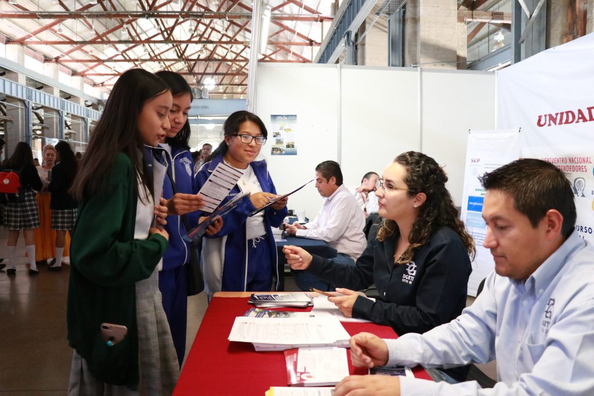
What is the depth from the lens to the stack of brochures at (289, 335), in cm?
139.4
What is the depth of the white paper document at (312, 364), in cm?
118.2
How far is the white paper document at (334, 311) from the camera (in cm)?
171.7
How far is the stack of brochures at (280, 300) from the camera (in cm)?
181.4
